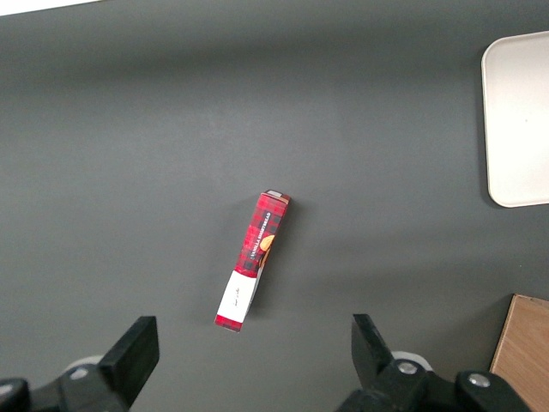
Question: What distance separates the spot at pixel (24, 348) from the camera? In cm, please. Answer in JSON.
Answer: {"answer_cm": 60.8}

Question: Depth reading at the spot at pixel (414, 57)? In cm, please. Answer in JSON.
Answer: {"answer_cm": 52.2}

Question: What distance separates the spot at pixel (445, 155) from the camera? In cm, please. Answer in JSON.
Answer: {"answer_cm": 53.7}

Question: Quick one: depth of the spot at pixel (491, 221)? In cm, please. Answer in JSON.
Answer: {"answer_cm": 54.5}

